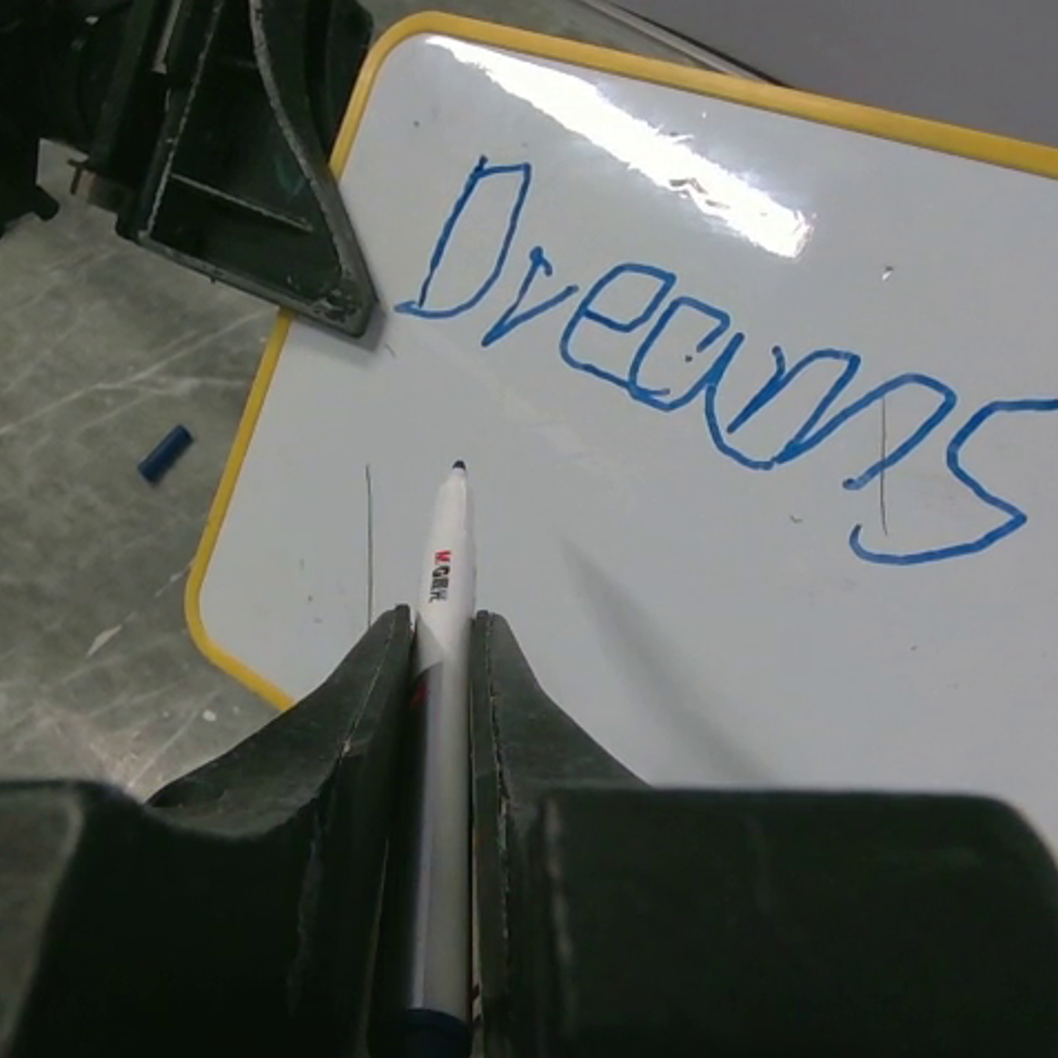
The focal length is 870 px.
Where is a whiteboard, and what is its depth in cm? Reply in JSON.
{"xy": [795, 387], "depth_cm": 21.4}
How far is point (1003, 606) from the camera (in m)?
0.194
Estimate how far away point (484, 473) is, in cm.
24.8
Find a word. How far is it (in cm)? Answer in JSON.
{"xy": [626, 282], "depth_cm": 23.2}
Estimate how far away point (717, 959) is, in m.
0.030
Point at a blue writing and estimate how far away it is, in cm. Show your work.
Location: (484, 171)
Edge pixels: (432, 318), (518, 165)
Span in pixels = √((518 − 432)² + (318 − 165)²) = 176 px
Real span ≈ 4.9 cm
Distance = focal length × real span / span in pixels = 870 × 4.9 / 176 = 24.2 cm
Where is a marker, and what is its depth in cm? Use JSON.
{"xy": [420, 1025], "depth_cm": 7.8}
